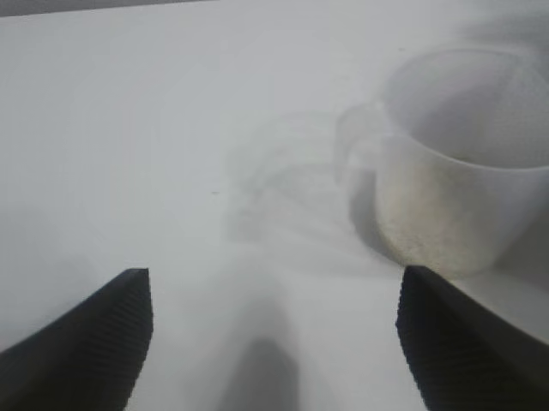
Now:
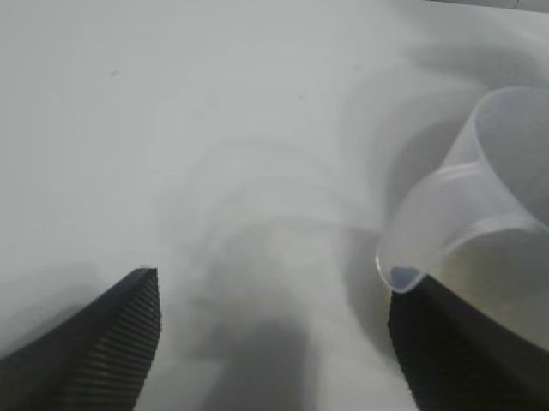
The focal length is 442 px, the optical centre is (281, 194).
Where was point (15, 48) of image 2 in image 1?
[142, 55]
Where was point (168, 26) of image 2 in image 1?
[244, 24]
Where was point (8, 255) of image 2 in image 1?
[131, 180]
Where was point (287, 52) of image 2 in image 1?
[336, 30]
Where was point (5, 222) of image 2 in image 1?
[131, 161]
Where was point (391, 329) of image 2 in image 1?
on the gripper
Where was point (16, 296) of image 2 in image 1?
[135, 202]
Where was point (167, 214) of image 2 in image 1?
[227, 154]
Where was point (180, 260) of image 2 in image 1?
[232, 182]
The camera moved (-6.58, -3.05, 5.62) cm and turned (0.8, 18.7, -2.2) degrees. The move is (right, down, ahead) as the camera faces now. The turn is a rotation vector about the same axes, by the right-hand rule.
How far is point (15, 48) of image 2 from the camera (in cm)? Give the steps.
In image 1: (142, 55)
Lens distortion: small
With the camera's turn undone = (142, 55) rotated by (-0.8, -18.7, 2.2) degrees = (-34, 28)
Shift in x = -34 - 15 = -49 px
Pixels from centre = -34 - 281 = -315 px
Depth = (focal length * move right - pixels from centre * move ahead) / shift = (442 * (-6.58) - (-315) * 5.62) / (-49) = (-2908.36 - (-1770.3)) / (-49) = -1138.06 / (-49) = 23.2 cm
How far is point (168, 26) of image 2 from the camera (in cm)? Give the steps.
In image 1: (244, 24)
Lens distortion: small
With the camera's turn undone = (244, 24) rotated by (-0.8, -18.7, 2.2) degrees = (97, 13)
Shift in x = 97 - 168 = -71 px
Pixels from centre = 97 - 281 = -184 px
Depth = (focal length * move right - pixels from centre * move ahead) / shift = (442 * (-6.58) - (-184) * 5.62) / (-71) = (-2908.36 - (-1034.08)) / (-71) = -1874.28 / (-71) = 26.4 cm
